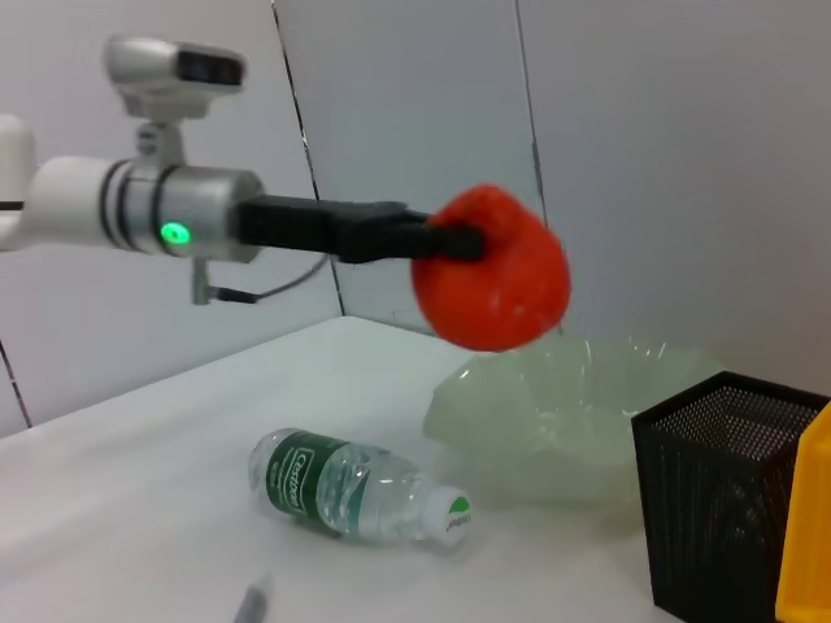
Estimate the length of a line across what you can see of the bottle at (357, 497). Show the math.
True span ≈ 5.9 cm
Opposite edges: (349, 536), (369, 447)
Apparent span = √((369 − 349)² + (536 − 447)²) = 91 px
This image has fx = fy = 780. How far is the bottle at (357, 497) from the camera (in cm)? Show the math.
Depth = focal length × true span / apparent span = 780 × 5.9 / 91 = 50.6 cm
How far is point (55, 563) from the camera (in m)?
0.58
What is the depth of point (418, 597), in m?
0.47
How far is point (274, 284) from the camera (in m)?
1.02
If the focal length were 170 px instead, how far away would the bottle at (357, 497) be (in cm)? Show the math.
Depth = focal length × true span / apparent span = 170 × 5.9 / 91 = 11.0 cm
